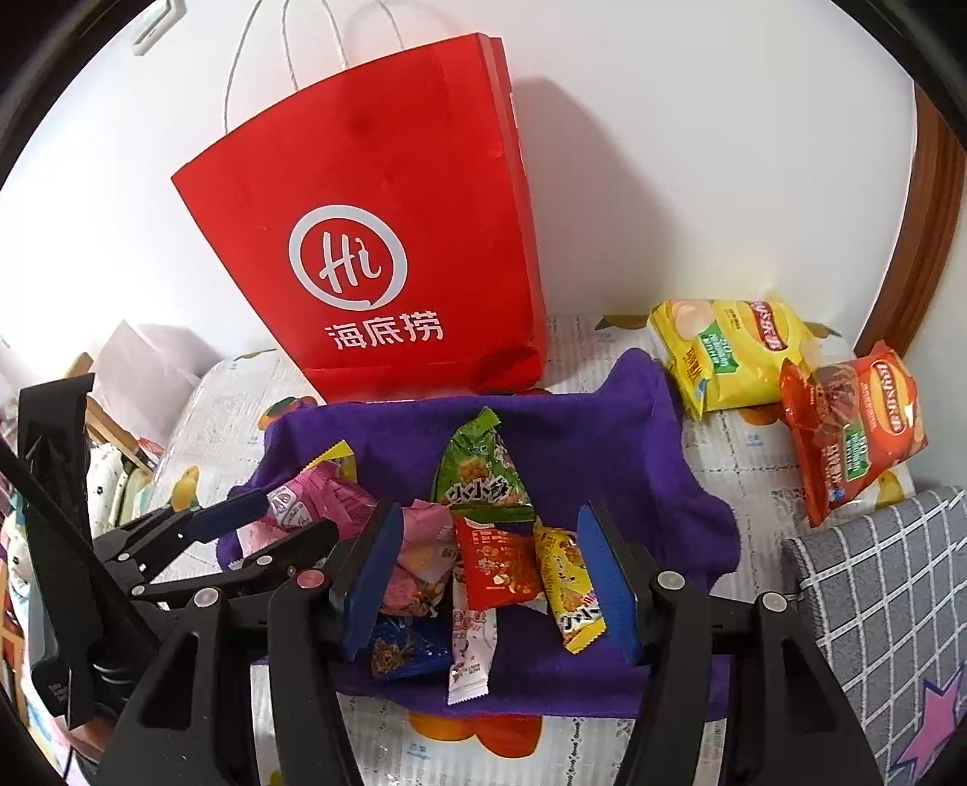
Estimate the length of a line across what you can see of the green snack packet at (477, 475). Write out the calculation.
Actual size ≈ 5.9 cm
Opposite edges: (433, 493), (513, 462)
Apparent size = sqrt((513 - 433)^2 + (493 - 462)^2) = 86 px
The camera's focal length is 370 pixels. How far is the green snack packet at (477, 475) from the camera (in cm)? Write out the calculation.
Depth = focal length * actual size / apparent size = 370 * 5.9 / 86 = 25.4 cm
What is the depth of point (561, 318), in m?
0.374
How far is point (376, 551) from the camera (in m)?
0.091
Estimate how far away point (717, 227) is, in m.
0.270
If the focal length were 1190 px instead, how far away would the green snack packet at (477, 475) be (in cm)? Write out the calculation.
Depth = focal length * actual size / apparent size = 1190 * 5.9 / 86 = 81.6 cm
